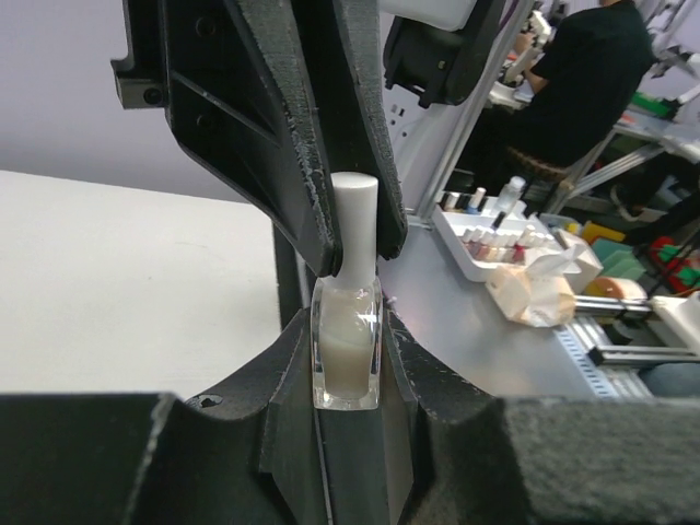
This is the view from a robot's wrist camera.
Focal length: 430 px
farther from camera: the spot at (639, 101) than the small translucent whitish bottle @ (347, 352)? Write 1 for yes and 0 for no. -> 1
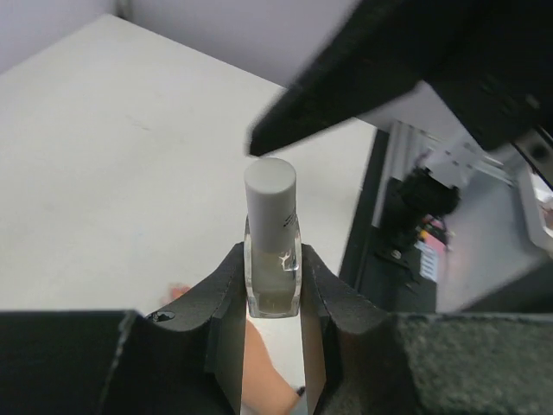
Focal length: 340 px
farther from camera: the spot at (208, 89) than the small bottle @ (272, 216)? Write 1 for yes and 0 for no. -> 1
